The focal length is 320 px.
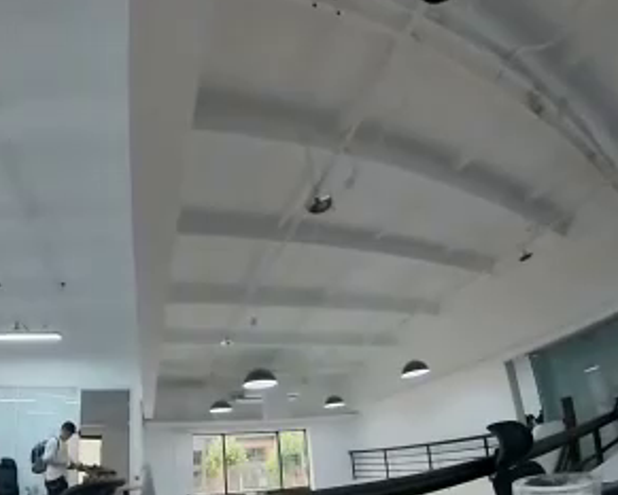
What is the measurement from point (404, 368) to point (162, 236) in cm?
541.2

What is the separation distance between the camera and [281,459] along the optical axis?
5956 millimetres

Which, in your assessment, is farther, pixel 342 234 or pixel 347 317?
pixel 347 317

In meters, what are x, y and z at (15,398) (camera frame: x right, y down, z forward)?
(-4.796, 2.256, 3.422)

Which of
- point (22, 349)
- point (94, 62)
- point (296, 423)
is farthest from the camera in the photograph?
point (296, 423)

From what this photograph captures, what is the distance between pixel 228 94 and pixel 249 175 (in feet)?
3.269

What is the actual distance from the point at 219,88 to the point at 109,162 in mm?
1241

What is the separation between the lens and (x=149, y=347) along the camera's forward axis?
2.485 meters

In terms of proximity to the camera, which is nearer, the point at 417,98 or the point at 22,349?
the point at 417,98

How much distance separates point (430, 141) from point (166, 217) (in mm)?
2977

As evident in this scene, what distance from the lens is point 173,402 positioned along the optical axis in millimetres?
5893

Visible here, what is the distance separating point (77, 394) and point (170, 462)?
2.619 meters

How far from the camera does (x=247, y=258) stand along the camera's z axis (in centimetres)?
457.3

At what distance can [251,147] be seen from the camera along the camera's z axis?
126.15 inches

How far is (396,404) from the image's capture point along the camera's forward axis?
22.645 ft

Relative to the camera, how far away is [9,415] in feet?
10.555

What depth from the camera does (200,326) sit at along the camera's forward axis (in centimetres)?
573.8

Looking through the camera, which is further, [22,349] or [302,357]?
[302,357]

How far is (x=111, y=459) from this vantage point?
382.6 centimetres

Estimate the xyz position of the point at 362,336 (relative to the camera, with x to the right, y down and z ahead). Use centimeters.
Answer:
(123.8, 191.6, 726.0)

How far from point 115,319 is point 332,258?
3.923 meters

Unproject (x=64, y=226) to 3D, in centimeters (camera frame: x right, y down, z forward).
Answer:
(-272.2, -43.1, 310.0)

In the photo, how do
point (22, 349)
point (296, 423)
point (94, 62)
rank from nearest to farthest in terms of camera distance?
point (94, 62), point (22, 349), point (296, 423)
